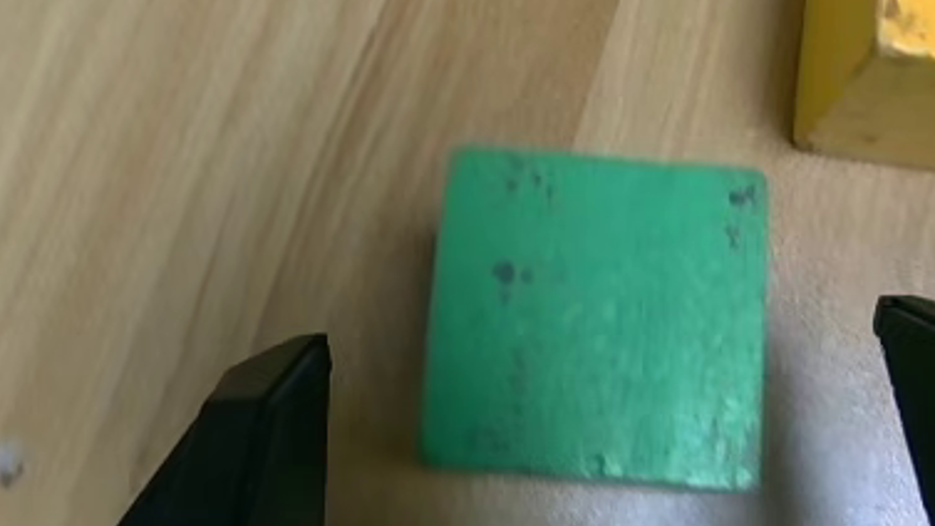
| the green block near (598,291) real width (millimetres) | 40 |
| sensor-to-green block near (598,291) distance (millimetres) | 121 |
